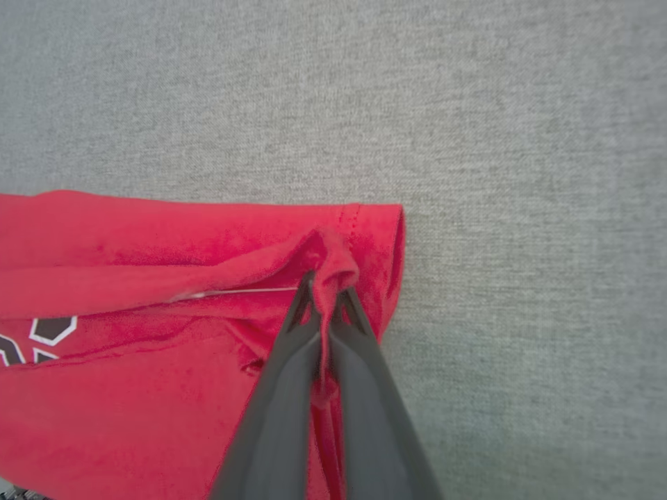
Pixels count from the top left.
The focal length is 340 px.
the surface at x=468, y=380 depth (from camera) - 109 mm
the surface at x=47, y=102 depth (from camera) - 172 mm
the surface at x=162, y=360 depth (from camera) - 135 mm
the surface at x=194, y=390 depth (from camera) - 130 mm
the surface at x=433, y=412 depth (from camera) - 111 mm
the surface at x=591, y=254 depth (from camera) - 103 mm
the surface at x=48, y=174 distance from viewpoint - 165 mm
